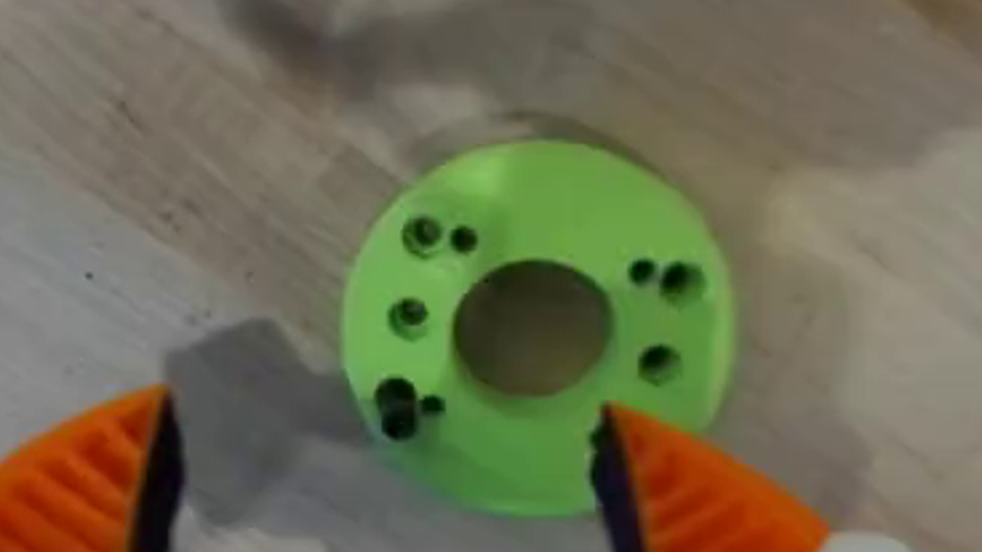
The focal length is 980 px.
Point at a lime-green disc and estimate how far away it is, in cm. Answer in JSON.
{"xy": [540, 201], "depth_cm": 21.4}
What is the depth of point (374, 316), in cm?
22.6
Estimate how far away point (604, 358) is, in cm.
22.8
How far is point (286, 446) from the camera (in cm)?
25.8
